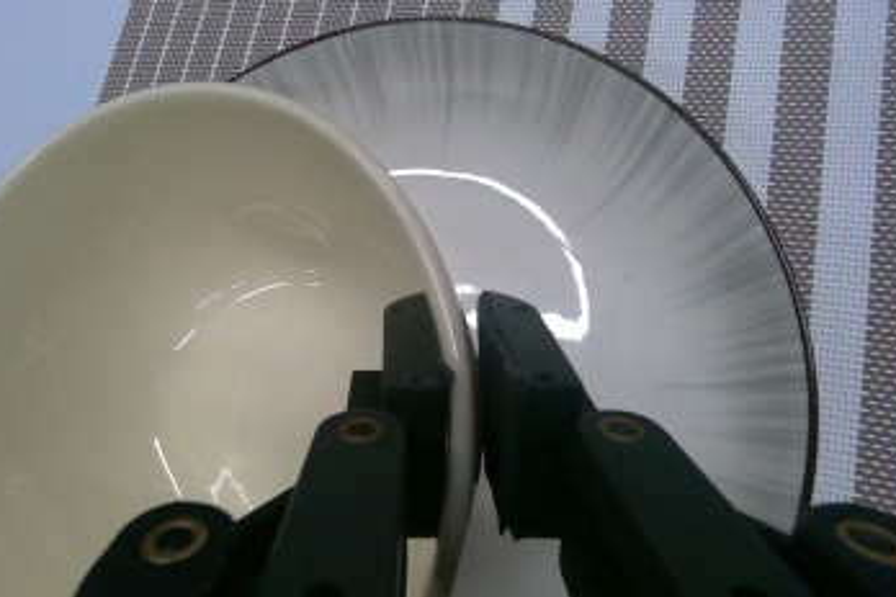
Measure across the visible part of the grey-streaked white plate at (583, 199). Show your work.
Real size ~ 14.0 cm
Opposite edges: (324, 39), (812, 378)
Size in the image = sqrt((812 - 324)**2 + (378 - 39)**2) = 594 px
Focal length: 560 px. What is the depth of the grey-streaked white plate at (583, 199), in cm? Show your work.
Distance from the camera = focal length * real size / size in the image = 560 * 14.0 / 594 = 13.2 cm
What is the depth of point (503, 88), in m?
0.146
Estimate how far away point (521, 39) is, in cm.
13.7
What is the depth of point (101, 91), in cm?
21.9
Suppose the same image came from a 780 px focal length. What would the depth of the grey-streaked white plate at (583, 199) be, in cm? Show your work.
Distance from the camera = focal length * real size / size in the image = 780 * 14.0 / 594 = 18.4 cm
